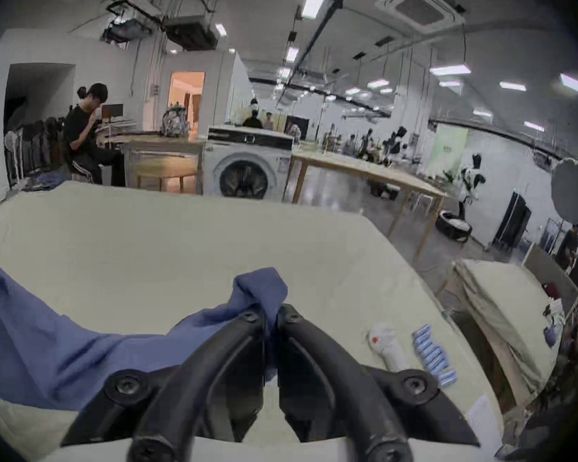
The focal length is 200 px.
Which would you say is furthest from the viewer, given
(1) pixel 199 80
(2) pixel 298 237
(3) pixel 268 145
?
(1) pixel 199 80

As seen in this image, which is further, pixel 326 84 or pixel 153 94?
pixel 326 84

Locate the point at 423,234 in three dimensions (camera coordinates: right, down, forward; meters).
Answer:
(2.084, 0.087, 2.644)

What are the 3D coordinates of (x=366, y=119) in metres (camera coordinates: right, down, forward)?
(3.136, -4.295, 6.623)

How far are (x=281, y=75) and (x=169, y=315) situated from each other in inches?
329.65

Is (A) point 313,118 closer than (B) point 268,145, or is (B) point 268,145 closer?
(B) point 268,145

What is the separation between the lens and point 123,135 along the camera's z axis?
4.005ft

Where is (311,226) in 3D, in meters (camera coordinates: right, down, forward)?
(0.089, -0.016, 0.769)

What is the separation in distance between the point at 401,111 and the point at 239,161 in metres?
6.286

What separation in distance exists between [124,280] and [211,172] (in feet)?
3.571

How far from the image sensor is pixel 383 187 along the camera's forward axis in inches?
147.31

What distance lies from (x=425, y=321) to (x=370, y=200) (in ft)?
11.722

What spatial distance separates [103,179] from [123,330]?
204.6cm

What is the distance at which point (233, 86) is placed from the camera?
16.610ft

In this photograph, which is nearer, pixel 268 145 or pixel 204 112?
pixel 268 145

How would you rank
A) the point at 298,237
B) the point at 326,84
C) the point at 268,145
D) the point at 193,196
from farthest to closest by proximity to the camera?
the point at 326,84, the point at 268,145, the point at 193,196, the point at 298,237

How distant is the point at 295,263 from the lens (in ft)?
1.815

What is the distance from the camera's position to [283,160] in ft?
4.232

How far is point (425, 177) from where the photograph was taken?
388.7cm

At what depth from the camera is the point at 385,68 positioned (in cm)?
498.4

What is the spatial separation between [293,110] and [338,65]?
290.0 centimetres

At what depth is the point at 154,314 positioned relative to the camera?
30.8 centimetres

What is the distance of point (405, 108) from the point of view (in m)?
4.755
